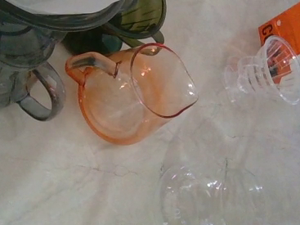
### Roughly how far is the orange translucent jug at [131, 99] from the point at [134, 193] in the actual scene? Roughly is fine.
about 5 inches

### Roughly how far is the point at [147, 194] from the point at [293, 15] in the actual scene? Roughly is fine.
about 16 inches

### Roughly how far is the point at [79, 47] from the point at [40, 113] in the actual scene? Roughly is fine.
about 4 inches

